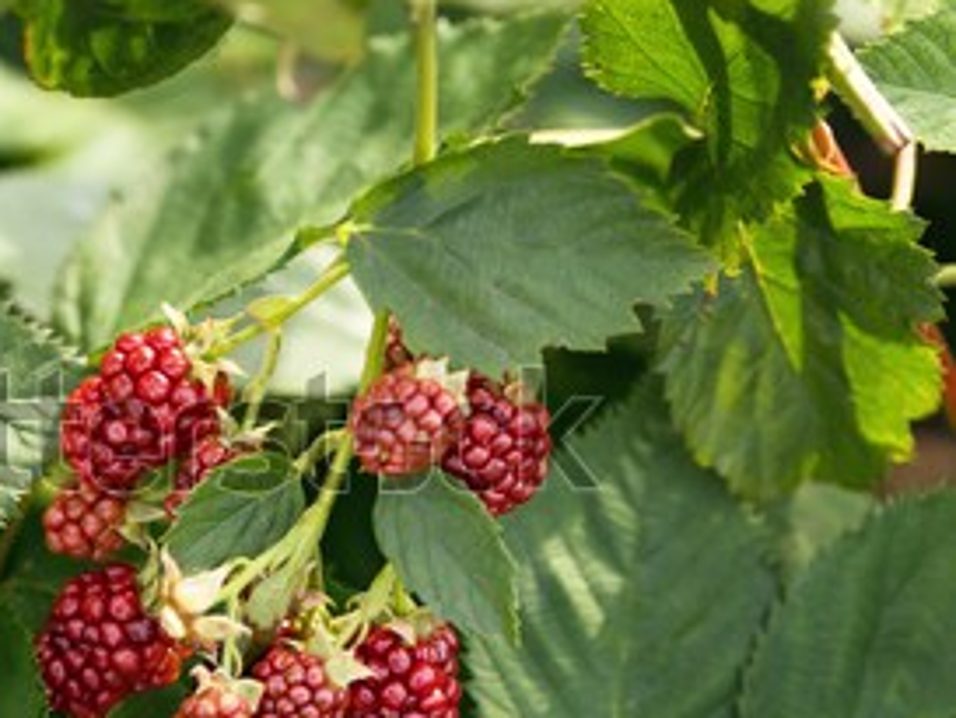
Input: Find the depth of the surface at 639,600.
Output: 0.502 metres.
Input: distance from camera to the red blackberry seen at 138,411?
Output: 0.436 metres, roughly.
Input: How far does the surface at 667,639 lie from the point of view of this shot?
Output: 0.502 metres.
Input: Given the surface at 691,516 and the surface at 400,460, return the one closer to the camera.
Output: The surface at 400,460 is nearer.
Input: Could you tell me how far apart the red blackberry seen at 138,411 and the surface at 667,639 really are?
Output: It's about 0.108 metres.
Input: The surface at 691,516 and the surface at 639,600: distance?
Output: Best guess: 0.016 metres.
